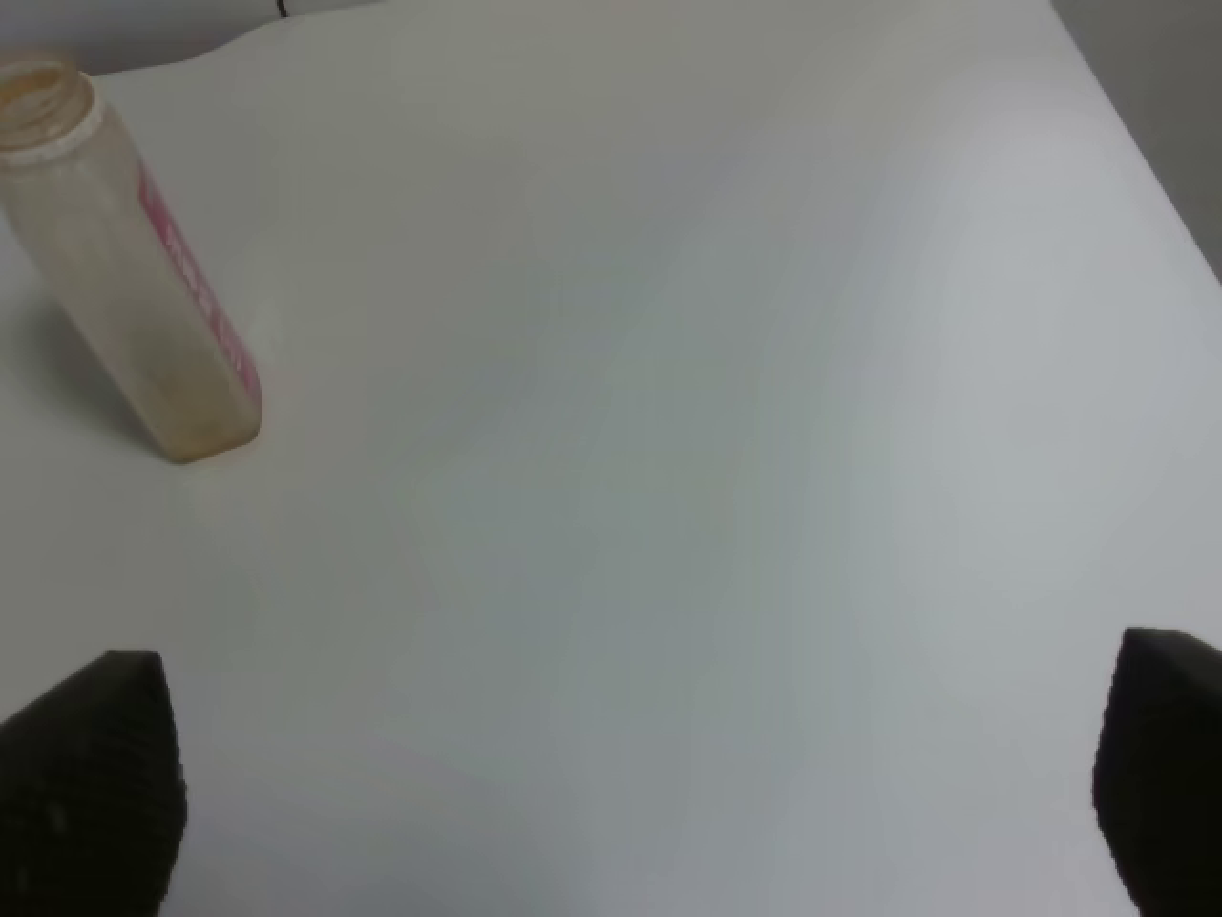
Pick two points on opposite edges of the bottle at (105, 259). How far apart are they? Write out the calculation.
Physical span ≈ 4.3 cm
Endpoints: (50, 290), (175, 222)
Span in the image = √((175 - 50)² + (290 - 222)²) = 142 px
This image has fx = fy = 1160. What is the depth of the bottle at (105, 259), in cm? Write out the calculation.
Depth = focal length × physical span / span in the image = 1160 × 4.3 / 142 = 35.1 cm
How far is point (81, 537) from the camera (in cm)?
41.8
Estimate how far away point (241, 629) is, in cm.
39.1
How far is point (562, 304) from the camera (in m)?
0.476
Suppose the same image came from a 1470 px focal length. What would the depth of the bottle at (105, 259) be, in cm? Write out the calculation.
Depth = focal length × physical span / span in the image = 1470 × 4.3 / 142 = 44.5 cm
